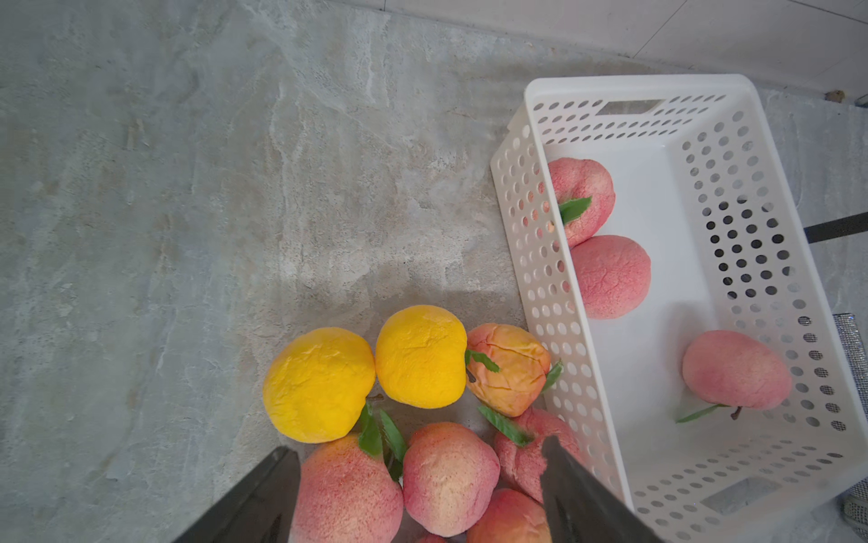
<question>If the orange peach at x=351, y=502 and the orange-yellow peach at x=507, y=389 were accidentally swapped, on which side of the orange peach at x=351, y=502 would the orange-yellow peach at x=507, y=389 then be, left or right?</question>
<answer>left</answer>
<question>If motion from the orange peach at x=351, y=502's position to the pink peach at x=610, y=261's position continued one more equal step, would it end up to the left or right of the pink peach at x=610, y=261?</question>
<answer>right</answer>
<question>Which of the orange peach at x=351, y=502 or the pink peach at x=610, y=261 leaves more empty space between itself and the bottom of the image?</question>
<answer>the pink peach</answer>
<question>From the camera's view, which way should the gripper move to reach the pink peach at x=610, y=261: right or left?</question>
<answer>right</answer>
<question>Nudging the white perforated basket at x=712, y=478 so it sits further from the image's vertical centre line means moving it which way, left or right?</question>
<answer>right</answer>
